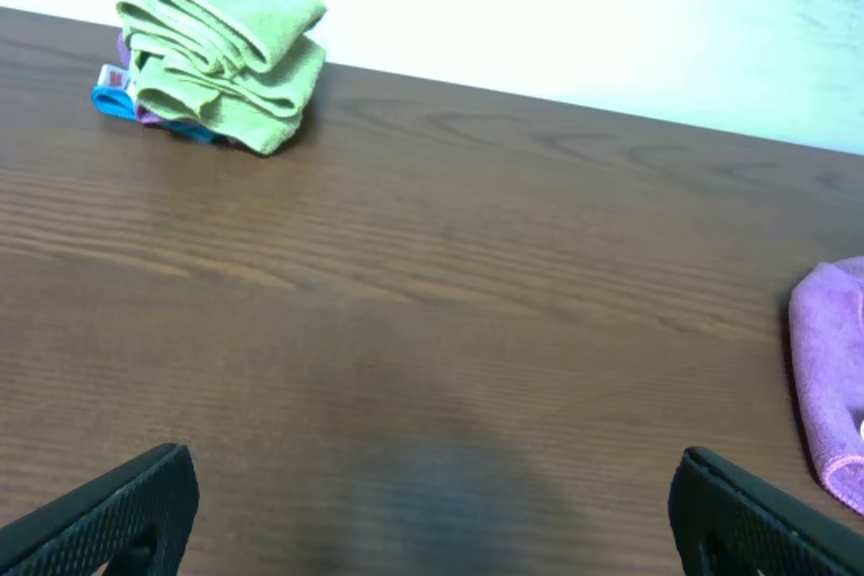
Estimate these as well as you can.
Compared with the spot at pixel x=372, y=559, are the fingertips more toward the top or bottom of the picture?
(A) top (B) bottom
A
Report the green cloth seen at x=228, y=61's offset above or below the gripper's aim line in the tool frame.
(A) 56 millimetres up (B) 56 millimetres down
A
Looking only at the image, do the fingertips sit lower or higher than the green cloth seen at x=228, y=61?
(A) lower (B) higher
A
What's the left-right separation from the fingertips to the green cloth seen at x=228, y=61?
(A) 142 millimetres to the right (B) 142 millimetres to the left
B
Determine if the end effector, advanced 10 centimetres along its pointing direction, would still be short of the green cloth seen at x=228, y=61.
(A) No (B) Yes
B
